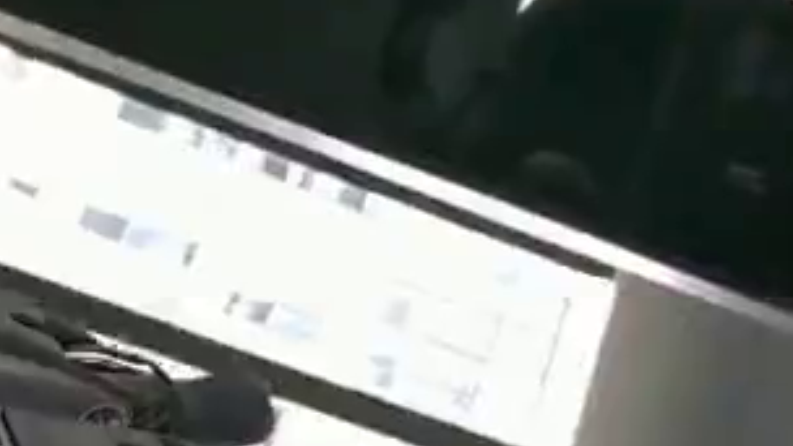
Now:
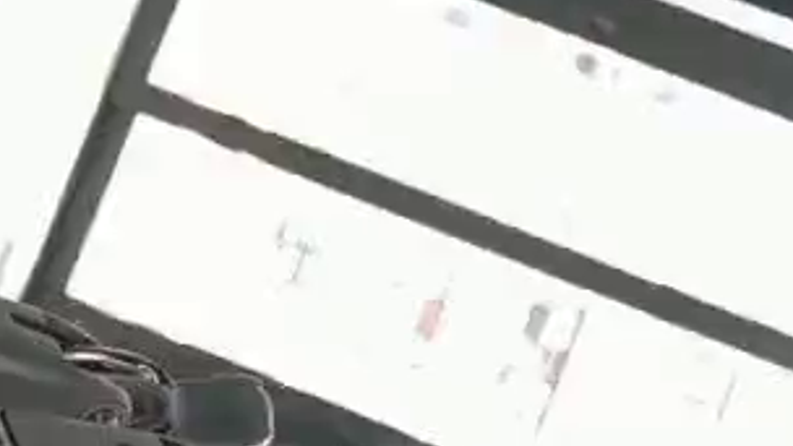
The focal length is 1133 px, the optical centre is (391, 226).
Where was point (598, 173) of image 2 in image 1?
[266, 271]
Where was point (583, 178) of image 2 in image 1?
[251, 276]
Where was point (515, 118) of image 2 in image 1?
[183, 218]
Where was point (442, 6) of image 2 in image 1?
[108, 106]
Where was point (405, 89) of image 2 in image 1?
[70, 189]
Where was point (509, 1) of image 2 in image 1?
[176, 102]
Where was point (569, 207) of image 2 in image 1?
[238, 305]
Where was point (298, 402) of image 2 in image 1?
out of view
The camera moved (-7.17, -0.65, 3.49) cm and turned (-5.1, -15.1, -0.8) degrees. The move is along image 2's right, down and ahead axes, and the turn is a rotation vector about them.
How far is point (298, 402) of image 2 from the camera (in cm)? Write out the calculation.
In image 1: out of view, so can't triangulate
Depth by eye ≈ 282.2 cm
